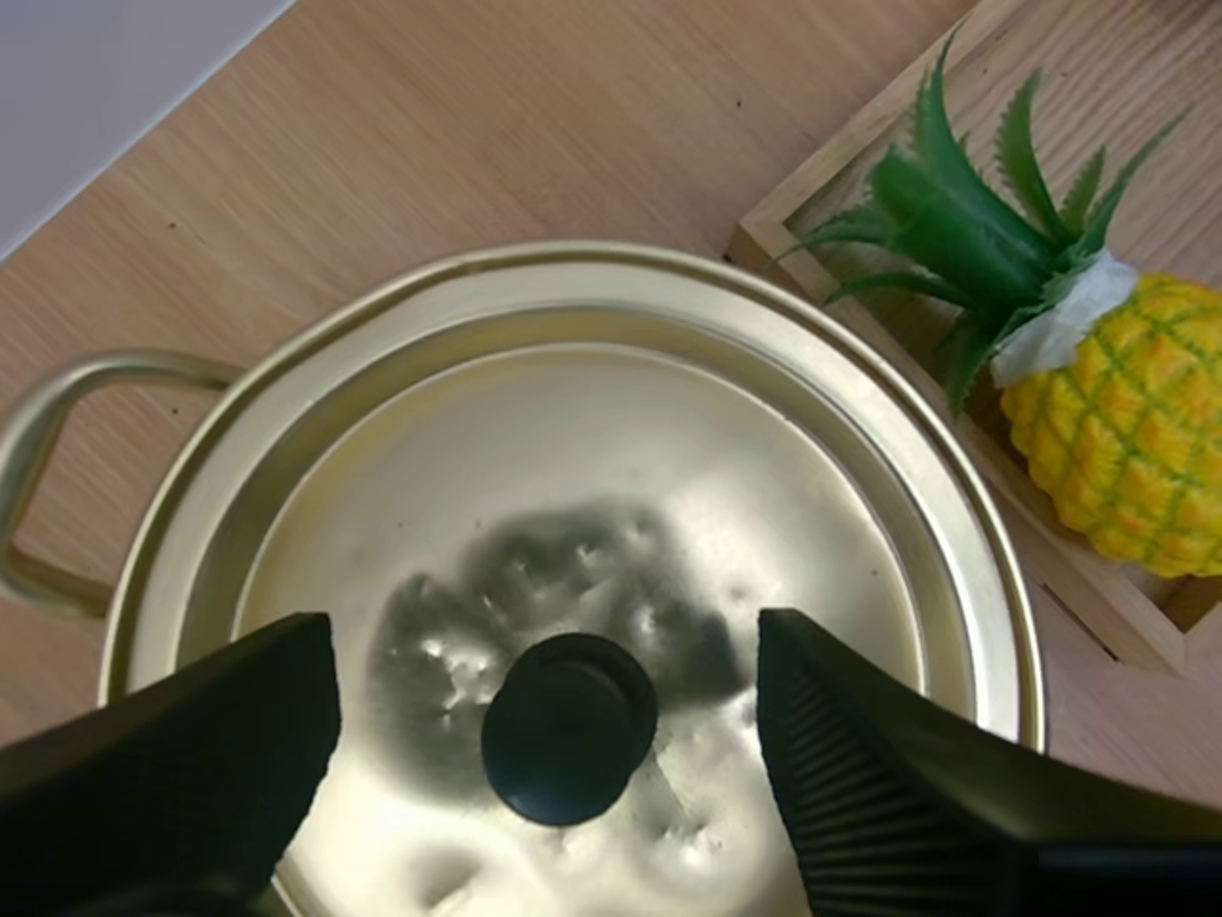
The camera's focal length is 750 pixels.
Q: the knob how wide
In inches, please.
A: Approx. 0.9 in
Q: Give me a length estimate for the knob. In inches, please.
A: Approx. 1.3 in
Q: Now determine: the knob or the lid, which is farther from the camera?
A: The lid
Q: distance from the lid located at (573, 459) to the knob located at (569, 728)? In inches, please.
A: Approx. 2.0 in
